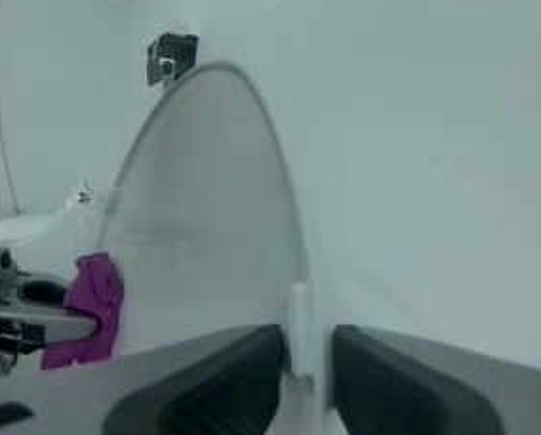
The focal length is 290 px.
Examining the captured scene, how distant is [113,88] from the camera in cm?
150.6

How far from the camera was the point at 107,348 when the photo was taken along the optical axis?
285mm

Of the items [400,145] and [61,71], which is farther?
[61,71]

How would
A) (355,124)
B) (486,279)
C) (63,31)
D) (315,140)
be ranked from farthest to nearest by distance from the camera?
(63,31) → (315,140) → (355,124) → (486,279)

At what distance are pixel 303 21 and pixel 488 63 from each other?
12.97 inches

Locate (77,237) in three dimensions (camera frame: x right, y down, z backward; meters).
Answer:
(-0.776, 0.094, -1.058)

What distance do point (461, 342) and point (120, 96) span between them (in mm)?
1691

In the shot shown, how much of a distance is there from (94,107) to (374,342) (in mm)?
1868

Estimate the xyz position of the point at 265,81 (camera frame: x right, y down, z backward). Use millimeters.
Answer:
(-13, -272, -535)

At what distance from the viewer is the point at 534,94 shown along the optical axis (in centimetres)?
20.8

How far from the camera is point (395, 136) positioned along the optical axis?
0.34 metres

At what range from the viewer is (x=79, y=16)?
1.31m

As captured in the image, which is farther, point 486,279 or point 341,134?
point 341,134

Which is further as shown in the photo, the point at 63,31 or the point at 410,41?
the point at 63,31

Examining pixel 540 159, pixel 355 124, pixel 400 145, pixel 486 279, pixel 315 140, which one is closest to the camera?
pixel 540 159

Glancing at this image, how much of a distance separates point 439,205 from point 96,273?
1.275 ft

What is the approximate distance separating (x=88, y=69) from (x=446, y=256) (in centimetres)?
192.1

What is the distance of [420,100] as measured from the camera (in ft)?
1.01

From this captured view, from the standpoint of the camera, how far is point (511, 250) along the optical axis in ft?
0.82

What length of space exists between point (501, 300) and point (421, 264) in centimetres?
10.6

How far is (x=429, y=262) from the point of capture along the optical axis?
32.6cm

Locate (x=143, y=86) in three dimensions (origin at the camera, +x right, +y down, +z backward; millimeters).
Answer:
(-536, -527, -1073)

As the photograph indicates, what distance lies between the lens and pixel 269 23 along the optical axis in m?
0.51
